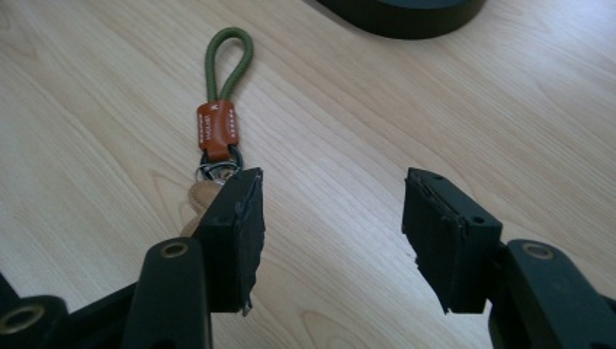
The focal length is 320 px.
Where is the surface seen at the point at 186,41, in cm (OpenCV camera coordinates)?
(-9.3, -10.2, 24.2)

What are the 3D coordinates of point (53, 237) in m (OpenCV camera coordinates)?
(-0.156, 0.039, 0.193)

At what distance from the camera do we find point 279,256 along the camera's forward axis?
0.189 meters

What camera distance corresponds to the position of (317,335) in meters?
0.175

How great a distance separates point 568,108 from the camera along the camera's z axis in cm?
22.3

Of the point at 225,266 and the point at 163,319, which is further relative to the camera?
the point at 225,266

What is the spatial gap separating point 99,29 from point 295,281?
243mm

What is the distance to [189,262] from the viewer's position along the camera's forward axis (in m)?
0.064

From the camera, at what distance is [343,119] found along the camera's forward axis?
0.719 feet

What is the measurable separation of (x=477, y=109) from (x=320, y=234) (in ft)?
0.466

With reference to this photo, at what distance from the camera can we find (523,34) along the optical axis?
245mm

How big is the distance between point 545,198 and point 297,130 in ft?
0.548

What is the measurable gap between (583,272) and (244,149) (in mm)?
221

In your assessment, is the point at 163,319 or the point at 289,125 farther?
the point at 289,125

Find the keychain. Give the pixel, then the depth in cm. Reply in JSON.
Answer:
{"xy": [218, 131], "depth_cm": 20.2}

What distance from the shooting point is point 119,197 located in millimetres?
201

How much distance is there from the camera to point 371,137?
21.5 centimetres

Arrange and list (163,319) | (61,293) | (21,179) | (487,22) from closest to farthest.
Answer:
(163,319) → (61,293) → (21,179) → (487,22)
